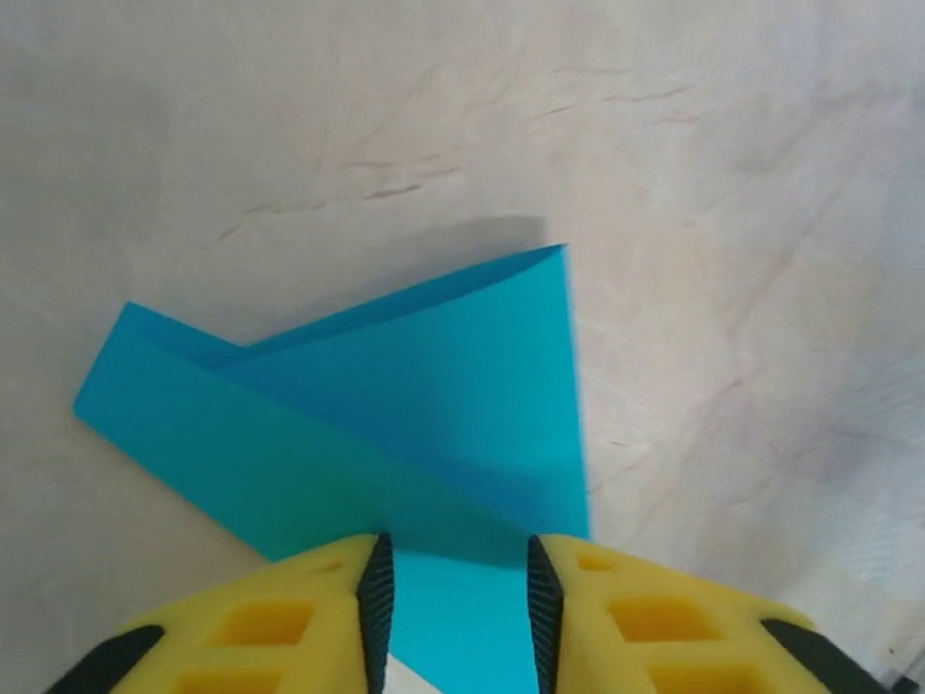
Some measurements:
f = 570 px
**Shift needed to aim at the teal paper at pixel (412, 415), excluding any forward motion? Report lengths in cm.**
left by 1 centimetre and up by 2 centimetres

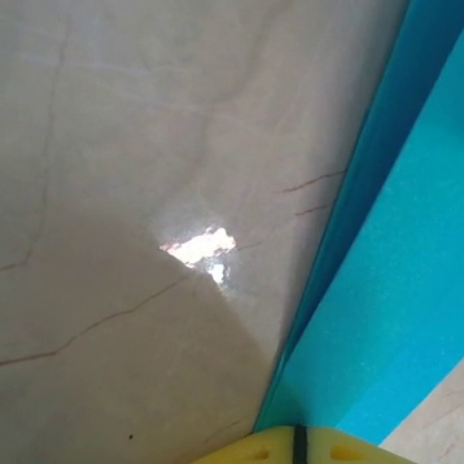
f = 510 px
**Shift needed to aim at the teal paper at pixel (463, 228), excluding any forward motion? Report lengths in cm.**
right by 3 centimetres and up by 4 centimetres

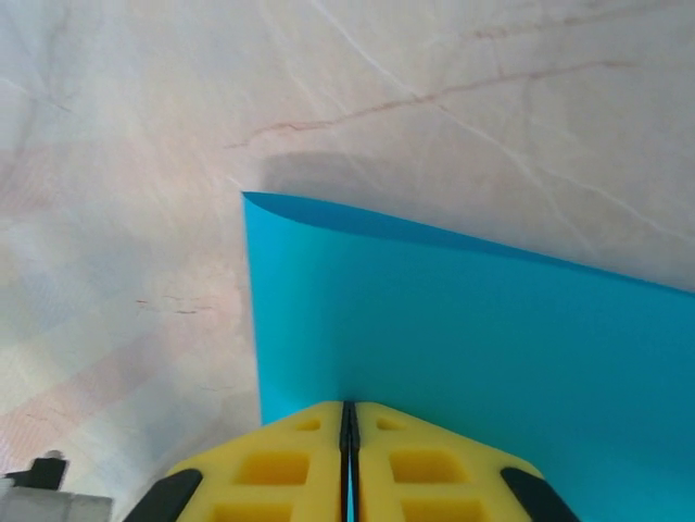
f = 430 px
**Shift needed to aim at the teal paper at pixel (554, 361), excluding any forward motion? Report lengths in cm.**
right by 3 centimetres and up by 3 centimetres

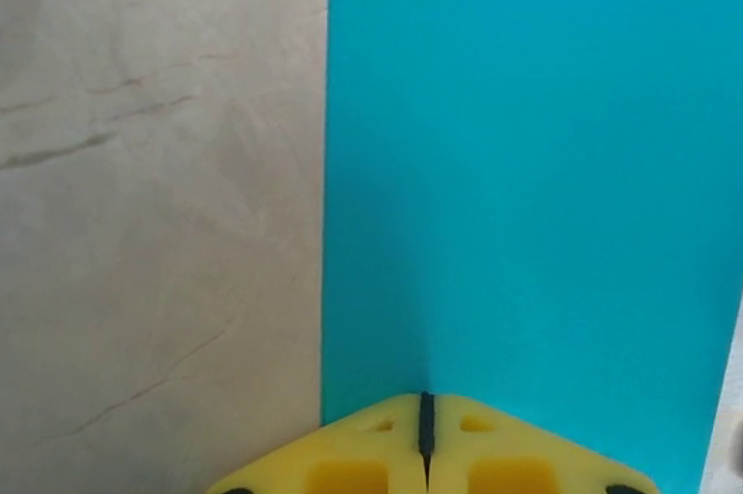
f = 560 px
**Shift needed to aim at the teal paper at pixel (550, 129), excluding any forward motion? Report lengths in cm.**
right by 2 centimetres and up by 5 centimetres

